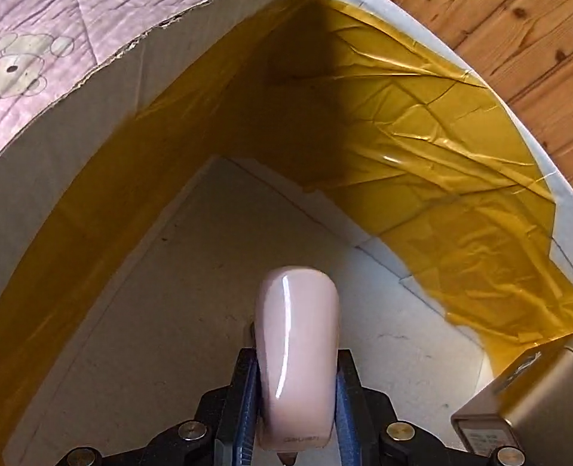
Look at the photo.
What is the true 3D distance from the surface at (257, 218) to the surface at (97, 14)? 18.3 centimeters
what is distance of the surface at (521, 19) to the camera 28.8 centimeters
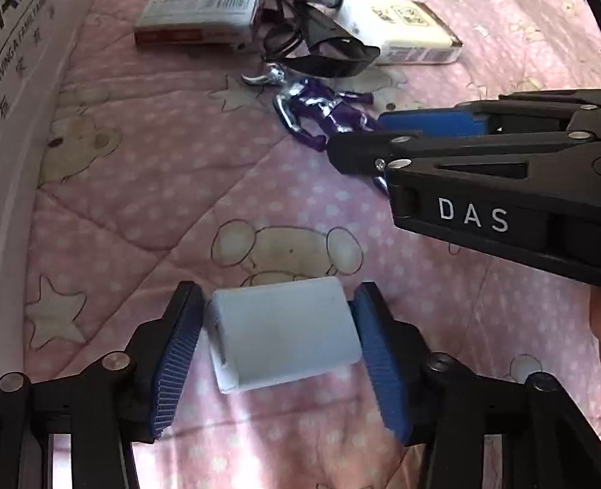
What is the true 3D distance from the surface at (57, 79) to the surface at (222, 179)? 9.9 centimeters
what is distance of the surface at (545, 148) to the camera 8.0 centimeters
